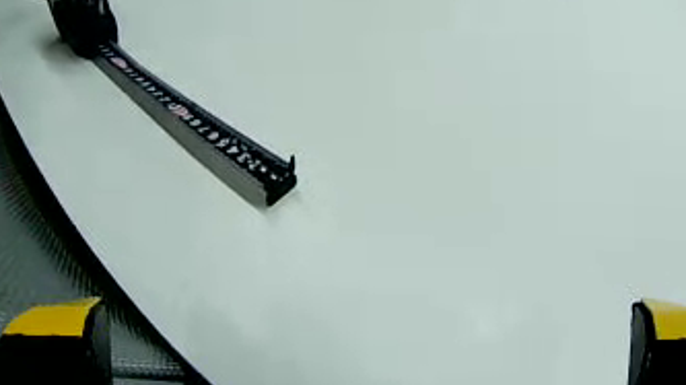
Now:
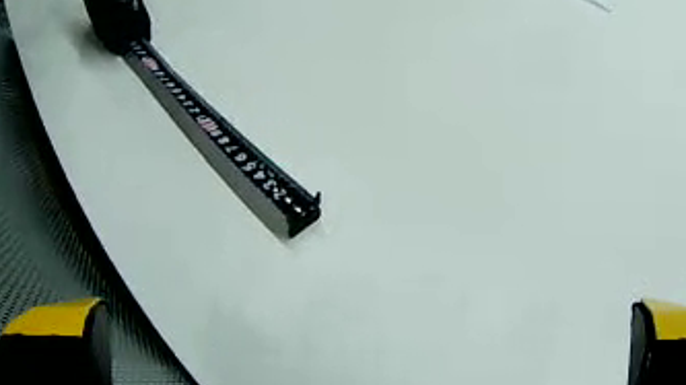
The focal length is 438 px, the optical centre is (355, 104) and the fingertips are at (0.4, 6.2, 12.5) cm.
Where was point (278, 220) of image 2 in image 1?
[255, 190]
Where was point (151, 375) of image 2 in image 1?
[141, 355]
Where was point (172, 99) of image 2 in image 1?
[142, 93]
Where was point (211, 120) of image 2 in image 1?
[181, 106]
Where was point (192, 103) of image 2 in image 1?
[162, 93]
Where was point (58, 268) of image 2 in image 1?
[43, 263]
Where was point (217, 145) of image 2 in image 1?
[190, 127]
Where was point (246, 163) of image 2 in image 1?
[219, 140]
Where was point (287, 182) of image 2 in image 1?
[261, 152]
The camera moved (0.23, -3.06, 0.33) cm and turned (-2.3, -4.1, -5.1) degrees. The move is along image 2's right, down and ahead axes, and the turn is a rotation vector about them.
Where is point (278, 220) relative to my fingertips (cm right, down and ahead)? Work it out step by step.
In image 1: (255, 190)
Lens distortion: small
With the camera's turn undone = (255, 190) rotated by (2.3, 4.1, 5.1) degrees = (282, 163)
Parallax in y = 163 - 220 = -57 px
Pixels from centre = 163 - 104 = 59 px
Depth = (focal length * move down - pixels from centre * move ahead) / parallax = (438 * (-3.06) - 59 * 0.33) / (-57) = (-1340.28 - 19.47) / (-57) = -1359.75 / (-57) = 23.9 cm
Right of the camera ~ -4.4 cm
Down from the camera ~ 6.6 cm
Offset = (right, down, depth) - fingertips = (-4.4, 6.6, 23.9) - (0.4, 6.2, 12.5) = (-4.8, 0.4, 11.4) cm
Would the fingertips close on that exact spot? no
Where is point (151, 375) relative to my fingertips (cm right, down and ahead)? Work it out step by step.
In image 1: (141, 355)
Lens distortion: too large to triangulate
Depth by eye ~ 16.6 cm
Right of the camera ~ -9.9 cm
Down from the camera ~ 13.2 cm
Offset = (right, down, depth) - fingertips = (-9.9, 13.2, 16.6) - (0.4, 6.2, 12.5) = (-10.3, 7.0, 4.1) cm
Would the fingertips close on that exact spot? no
